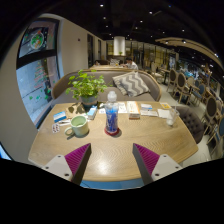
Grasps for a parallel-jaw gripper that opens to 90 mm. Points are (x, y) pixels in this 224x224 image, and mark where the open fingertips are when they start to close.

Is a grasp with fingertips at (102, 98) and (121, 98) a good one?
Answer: Yes

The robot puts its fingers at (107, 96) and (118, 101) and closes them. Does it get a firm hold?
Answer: Yes

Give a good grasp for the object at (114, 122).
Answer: [[105, 99], [118, 98]]

